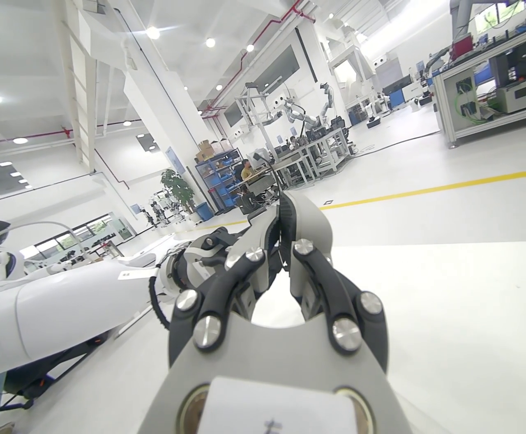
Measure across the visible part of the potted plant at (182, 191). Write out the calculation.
Real size ≈ 125.3 cm
Endpoints: (164, 171), (194, 205)
Size in the image = √((194 - 164)² + (205 - 171)²) = 45 px
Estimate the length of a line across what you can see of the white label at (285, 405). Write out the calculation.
Real size ≈ 3.5 cm
Endpoints: (205, 405), (352, 405)
Size in the image = 352 - 205 = 147 px
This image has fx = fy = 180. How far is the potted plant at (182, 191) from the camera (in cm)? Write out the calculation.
Distance = focal length · real size / size in the image = 180 · 125.3 / 45 = 501.2 cm
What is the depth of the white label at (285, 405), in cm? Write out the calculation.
Distance = focal length · real size / size in the image = 180 · 3.5 / 147 = 4.3 cm
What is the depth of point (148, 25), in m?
4.288
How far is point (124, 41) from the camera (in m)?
3.740
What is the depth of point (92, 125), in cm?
523.7
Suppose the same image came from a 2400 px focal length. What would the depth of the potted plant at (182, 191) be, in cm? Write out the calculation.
Distance = focal length · real size / size in the image = 2400 · 125.3 / 45 = 6682.7 cm
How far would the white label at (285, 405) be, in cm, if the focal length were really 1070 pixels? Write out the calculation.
Distance = focal length · real size / size in the image = 1070 · 3.5 / 147 = 25.5 cm
